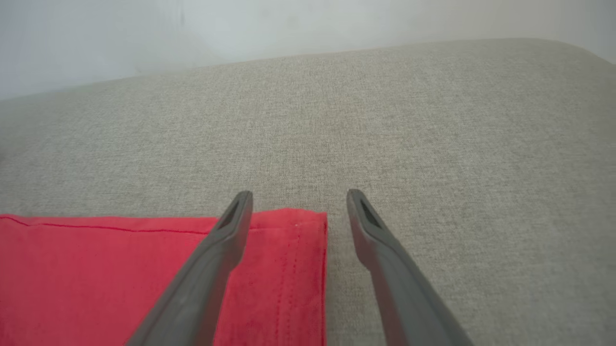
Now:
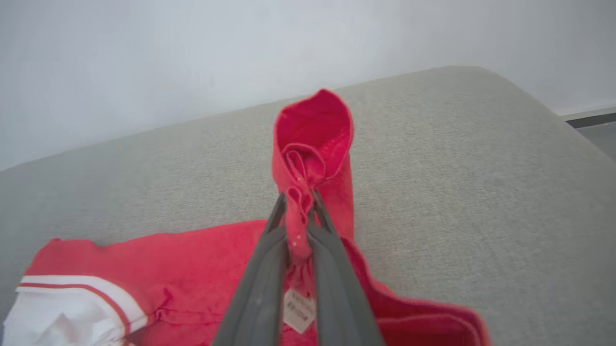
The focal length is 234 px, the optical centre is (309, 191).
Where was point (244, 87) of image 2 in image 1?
[228, 31]
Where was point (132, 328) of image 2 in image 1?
out of view
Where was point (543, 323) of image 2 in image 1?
out of view
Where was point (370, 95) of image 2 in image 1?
[433, 66]
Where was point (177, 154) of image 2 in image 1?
[99, 139]
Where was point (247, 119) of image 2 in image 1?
[223, 85]
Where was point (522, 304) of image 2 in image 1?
out of view
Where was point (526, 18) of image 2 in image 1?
out of view
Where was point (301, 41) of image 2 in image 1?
out of view
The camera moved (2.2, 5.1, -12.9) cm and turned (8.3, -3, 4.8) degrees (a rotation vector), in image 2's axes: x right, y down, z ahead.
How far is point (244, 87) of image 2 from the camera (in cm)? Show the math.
Same point in image 1: (228, 31)
Lens distortion: small
Corrected for the turn = (228, 31) rotated by (-8.3, 3, -4.8) degrees = (237, 85)
Disparity in x = 237 − 244 = -7 px, too small to triangulate
Depth by eye ≈ 51.4 cm
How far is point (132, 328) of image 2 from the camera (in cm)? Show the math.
Same point in image 1: out of view, so can't triangulate
Depth by eye ≈ 17.3 cm
